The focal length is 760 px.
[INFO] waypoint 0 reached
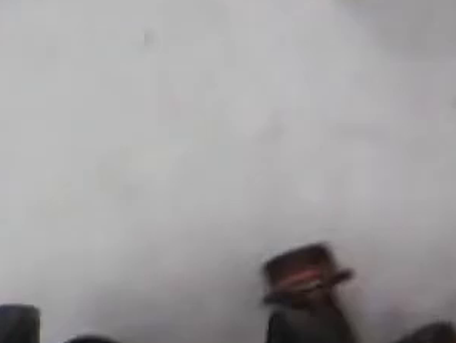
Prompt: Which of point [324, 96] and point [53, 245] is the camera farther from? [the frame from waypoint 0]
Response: point [324, 96]

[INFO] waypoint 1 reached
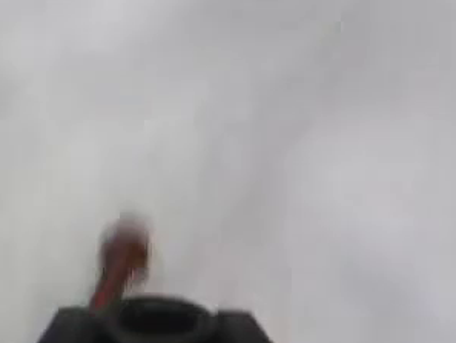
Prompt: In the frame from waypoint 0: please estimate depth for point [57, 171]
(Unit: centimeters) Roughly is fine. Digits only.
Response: 17

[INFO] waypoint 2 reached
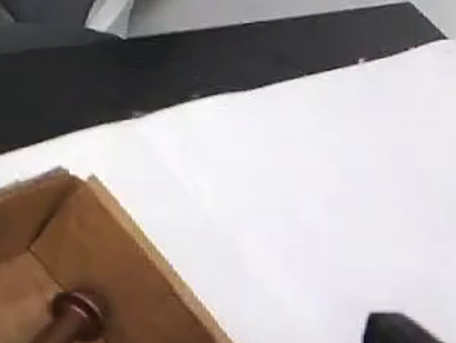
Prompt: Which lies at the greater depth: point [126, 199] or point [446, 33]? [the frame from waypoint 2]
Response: point [446, 33]

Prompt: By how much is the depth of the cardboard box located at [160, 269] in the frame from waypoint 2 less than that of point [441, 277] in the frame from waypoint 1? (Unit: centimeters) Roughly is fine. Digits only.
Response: 9

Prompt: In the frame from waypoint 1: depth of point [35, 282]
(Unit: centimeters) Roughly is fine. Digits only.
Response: 26

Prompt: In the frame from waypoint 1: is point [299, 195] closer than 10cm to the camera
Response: no

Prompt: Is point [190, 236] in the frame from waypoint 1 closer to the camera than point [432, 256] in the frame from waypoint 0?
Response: no

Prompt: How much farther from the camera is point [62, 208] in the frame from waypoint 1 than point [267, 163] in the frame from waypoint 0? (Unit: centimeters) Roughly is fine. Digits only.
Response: 10

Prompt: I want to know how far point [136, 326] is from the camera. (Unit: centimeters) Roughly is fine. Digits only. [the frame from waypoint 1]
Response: 11

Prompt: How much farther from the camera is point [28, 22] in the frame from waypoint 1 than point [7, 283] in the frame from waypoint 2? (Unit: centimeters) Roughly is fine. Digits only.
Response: 9

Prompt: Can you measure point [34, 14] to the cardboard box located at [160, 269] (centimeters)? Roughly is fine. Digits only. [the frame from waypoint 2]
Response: 52

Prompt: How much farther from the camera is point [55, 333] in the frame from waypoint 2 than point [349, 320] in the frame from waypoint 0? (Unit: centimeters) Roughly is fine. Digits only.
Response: 8

